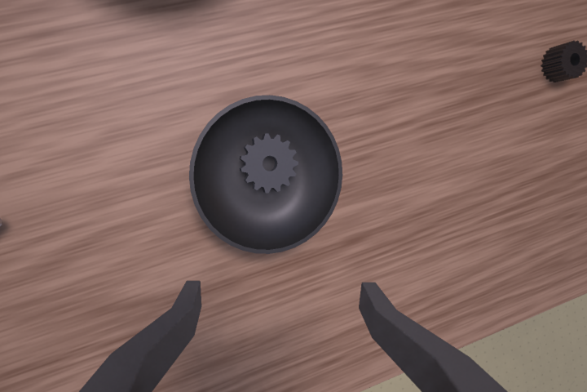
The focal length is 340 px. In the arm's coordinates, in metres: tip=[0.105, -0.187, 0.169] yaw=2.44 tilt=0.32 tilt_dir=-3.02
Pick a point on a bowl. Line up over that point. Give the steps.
Bowl: pixel (258, 209)
Going straight down, the gripper lands at: (237, 238)
Error right in the image ≈ 0.020 m
Error up in the image ≈ 0.018 m
Image right, in the arm's axes = (cos(yaw), sin(yaw)) = (cos(2.44), sin(2.44)) = (-0.764, 0.645)
Image up, in the arm's axes = (-sin(yaw), cos(yaw)) = (-0.645, -0.764)
Move = error right · image right + error up · image up = 0.020 · (-0.764, 0.645) + 0.018 · (-0.645, -0.764) = (-0.027, -0.001) m
New position = tip + move = (0.105, -0.187) + (-0.027, -0.001) = (0.078, -0.188) m
Length of the move = √((-0.027)² + (-0.001)²) = 0.027 m
Lined up before moving (within 0.02 m)? 0.027 ≥ 0.02, so no
